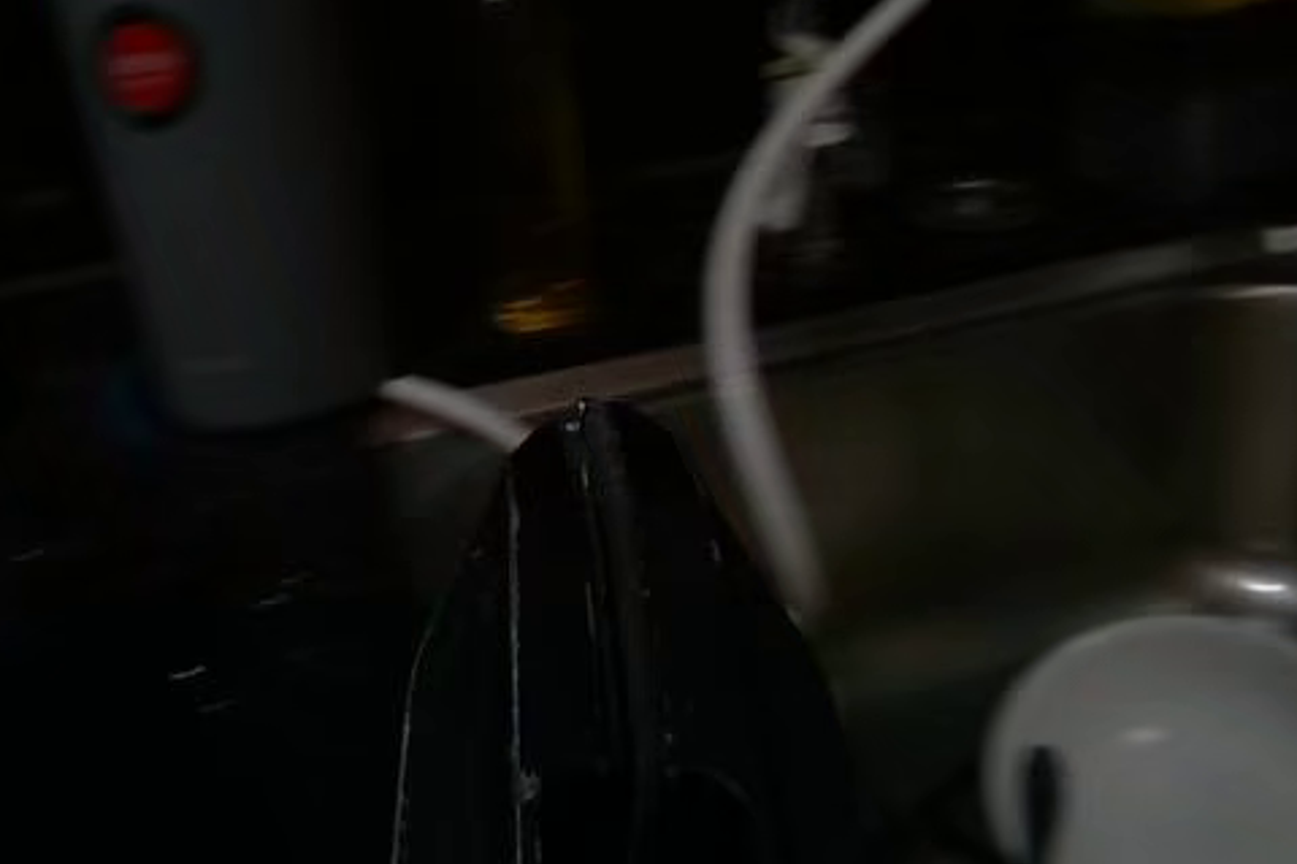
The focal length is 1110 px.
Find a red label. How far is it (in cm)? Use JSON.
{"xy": [147, 55], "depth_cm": 41.8}
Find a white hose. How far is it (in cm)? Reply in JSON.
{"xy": [729, 342], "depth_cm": 38.6}
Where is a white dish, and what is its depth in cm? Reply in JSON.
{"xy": [1206, 735], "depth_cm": 47.6}
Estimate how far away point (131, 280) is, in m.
0.474
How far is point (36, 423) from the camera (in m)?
0.513
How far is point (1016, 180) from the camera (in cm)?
63.8
